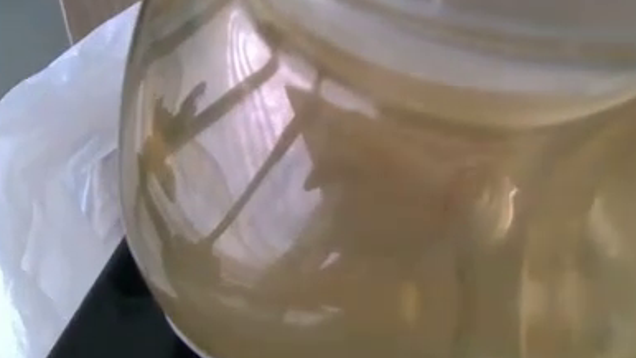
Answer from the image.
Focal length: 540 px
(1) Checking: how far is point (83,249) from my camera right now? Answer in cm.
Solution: 21
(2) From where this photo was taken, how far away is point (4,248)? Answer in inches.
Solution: 8
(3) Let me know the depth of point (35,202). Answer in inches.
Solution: 8
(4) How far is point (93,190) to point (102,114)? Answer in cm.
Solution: 3
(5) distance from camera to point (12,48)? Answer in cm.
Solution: 116
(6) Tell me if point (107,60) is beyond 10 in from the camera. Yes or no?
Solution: no
